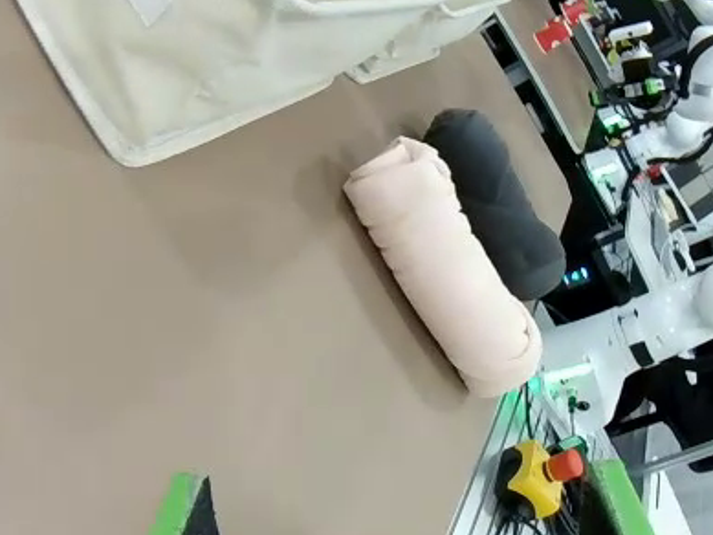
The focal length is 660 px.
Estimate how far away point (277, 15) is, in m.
0.278
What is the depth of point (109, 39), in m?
0.303
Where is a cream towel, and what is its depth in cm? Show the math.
Position in the image: (446, 262)
Endpoints: (380, 154), (517, 387)
Span in pixels = √((517 - 380)² + (387 - 154)²) = 270 px
Physical span ≈ 21.4 cm
Distance from the camera = focal length · physical span / span in pixels = 660 · 21.4 / 270 = 52.3 cm
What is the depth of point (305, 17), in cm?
28.8
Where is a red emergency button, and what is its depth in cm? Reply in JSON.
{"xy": [537, 473], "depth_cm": 81.2}
